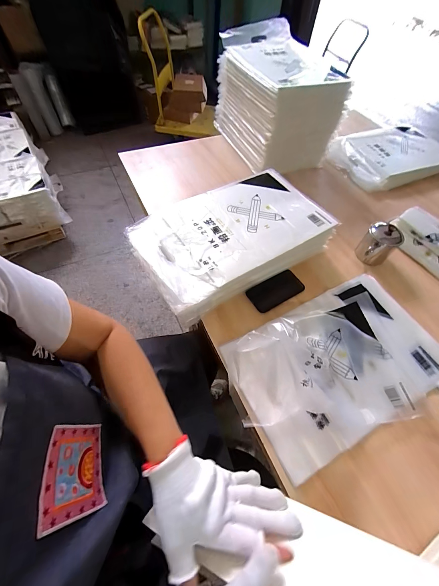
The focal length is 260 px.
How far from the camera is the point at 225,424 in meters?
1.029

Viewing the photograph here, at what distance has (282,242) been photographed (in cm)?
61.6

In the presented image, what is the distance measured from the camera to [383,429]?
0.519m

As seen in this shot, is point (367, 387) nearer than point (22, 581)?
No

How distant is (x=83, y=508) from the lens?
250 mm

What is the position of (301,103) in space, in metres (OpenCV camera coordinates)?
(0.249, -0.579, 0.781)

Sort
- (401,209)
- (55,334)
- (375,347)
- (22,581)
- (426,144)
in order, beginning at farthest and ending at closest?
(426,144) > (401,209) > (375,347) > (55,334) > (22,581)

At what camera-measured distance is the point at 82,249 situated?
1820 mm

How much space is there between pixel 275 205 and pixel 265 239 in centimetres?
13.8

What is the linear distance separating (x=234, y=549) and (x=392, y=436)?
1.358 feet

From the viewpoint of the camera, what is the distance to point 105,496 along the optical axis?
27.9cm

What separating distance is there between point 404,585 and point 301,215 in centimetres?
65.6

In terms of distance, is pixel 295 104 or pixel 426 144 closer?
pixel 295 104

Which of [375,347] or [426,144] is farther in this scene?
[426,144]

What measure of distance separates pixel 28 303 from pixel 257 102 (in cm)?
93.9

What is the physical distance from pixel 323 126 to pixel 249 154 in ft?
0.925

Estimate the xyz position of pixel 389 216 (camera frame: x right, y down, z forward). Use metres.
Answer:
(0.641, -0.288, 0.966)

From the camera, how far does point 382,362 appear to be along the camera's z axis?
1.930 feet

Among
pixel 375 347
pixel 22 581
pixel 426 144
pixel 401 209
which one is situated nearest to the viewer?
pixel 22 581

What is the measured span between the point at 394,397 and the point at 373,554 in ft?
1.115

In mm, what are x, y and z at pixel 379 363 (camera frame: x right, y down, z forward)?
(368, 161, 587)

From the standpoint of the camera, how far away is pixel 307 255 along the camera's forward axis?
0.704 meters

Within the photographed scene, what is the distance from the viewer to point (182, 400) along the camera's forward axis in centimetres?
62.3
